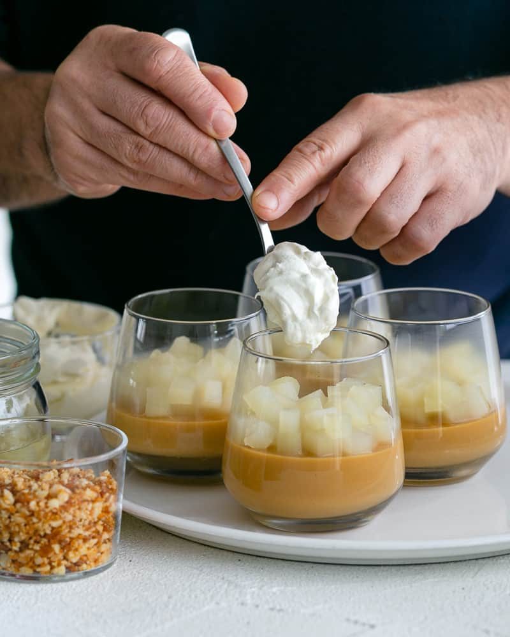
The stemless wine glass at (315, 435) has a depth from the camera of 66.6 centimeters.
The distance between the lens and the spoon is 73.6 centimeters.
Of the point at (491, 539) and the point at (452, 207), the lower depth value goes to the point at (491, 539).
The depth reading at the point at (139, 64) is 72.5 centimeters.
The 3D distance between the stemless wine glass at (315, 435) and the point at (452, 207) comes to 18.6 centimeters.
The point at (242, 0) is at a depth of 96.0 centimeters.
